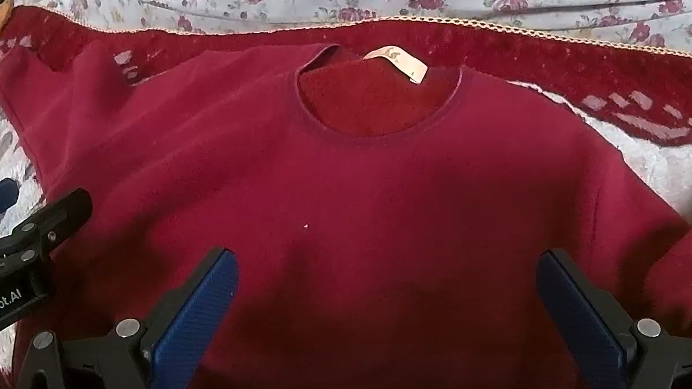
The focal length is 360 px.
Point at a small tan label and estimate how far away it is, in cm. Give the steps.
Pixel: (396, 54)
Edge pixels: (375, 50), (425, 74)
Apparent size = √((425 − 375)² + (74 − 50)²) = 55 px
Actual size ≈ 3.8 cm
Depth = focal length × actual size / apparent size = 360 × 3.8 / 55 = 24.9 cm
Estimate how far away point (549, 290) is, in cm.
9.7
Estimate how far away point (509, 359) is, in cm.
10.9
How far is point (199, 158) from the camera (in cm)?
17.5
